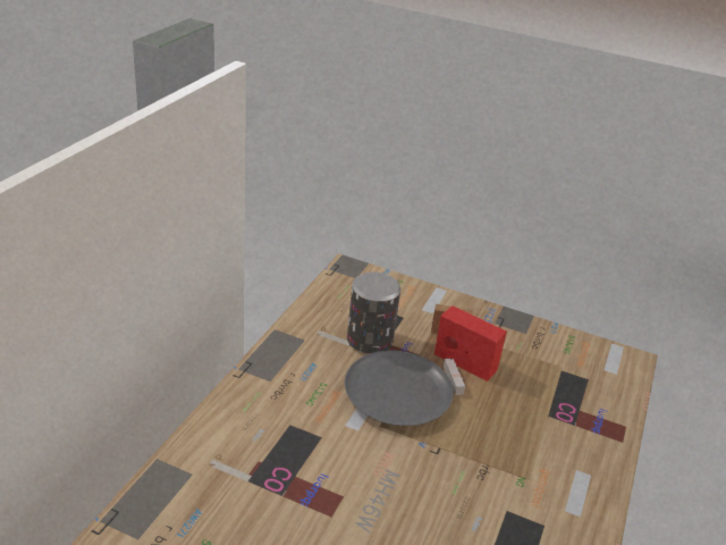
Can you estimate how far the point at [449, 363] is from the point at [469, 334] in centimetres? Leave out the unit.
6
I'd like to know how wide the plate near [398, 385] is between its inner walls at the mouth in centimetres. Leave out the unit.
16
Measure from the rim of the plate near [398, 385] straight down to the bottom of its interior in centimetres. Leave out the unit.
1
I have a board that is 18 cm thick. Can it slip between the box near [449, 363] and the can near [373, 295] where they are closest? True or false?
False.
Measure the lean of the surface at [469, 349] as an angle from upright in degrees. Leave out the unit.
1
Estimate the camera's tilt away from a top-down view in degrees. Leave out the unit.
56
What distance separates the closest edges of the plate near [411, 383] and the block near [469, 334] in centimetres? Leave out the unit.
3
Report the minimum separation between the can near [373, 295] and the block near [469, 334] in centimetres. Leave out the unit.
7
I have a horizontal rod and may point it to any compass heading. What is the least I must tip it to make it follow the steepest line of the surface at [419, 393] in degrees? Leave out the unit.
0
